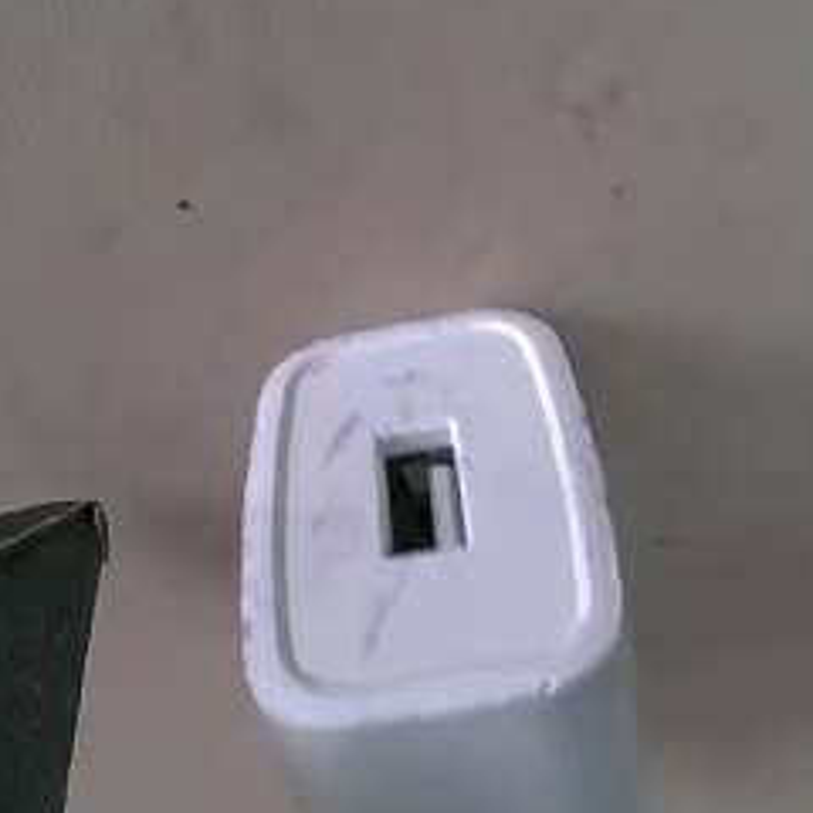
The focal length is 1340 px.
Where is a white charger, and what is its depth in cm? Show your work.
Pixel: (431, 587)
Edge pixels: (280, 742), (632, 692)
Size in the image = √((632 − 280)² + (742 − 692)²) = 356 px
True size ≈ 2.4 cm
Distance = focal length × true size / size in the image = 1340 × 2.4 / 356 = 9.0 cm
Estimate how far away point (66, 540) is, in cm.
9.8
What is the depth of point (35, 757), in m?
0.093
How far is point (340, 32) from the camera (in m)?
0.102
